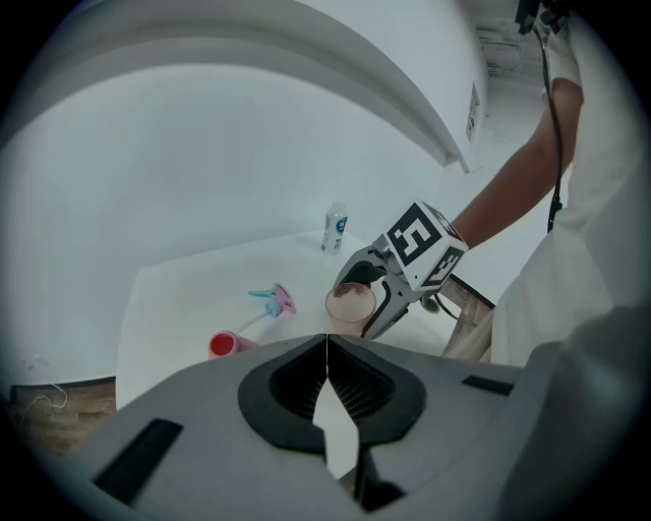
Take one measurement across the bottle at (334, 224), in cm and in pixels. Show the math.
Actual size: about 16.7 cm
Edges: (331, 253), (338, 202)
Size in the image = sqrt((338 - 331)^2 + (253 - 202)^2) = 51 px
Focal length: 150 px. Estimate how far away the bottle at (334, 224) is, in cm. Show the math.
Depth = focal length * actual size / size in the image = 150 * 16.7 / 51 = 49.1 cm
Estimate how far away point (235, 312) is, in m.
0.285
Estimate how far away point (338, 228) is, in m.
0.472
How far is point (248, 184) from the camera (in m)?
0.439
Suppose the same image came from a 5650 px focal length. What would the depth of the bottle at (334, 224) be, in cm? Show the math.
Depth = focal length * actual size / size in the image = 5650 * 16.7 / 51 = 1850.1 cm
